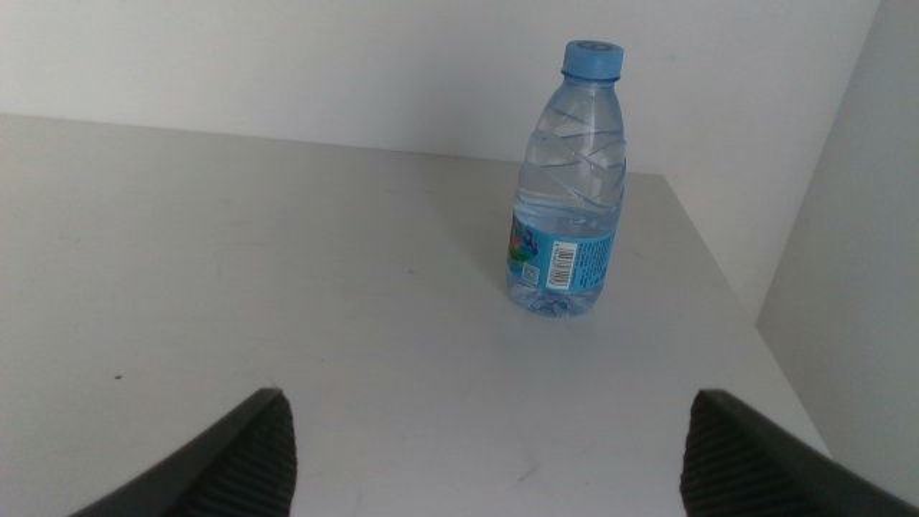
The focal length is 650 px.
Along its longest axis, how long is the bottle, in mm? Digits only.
166
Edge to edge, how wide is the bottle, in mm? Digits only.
63
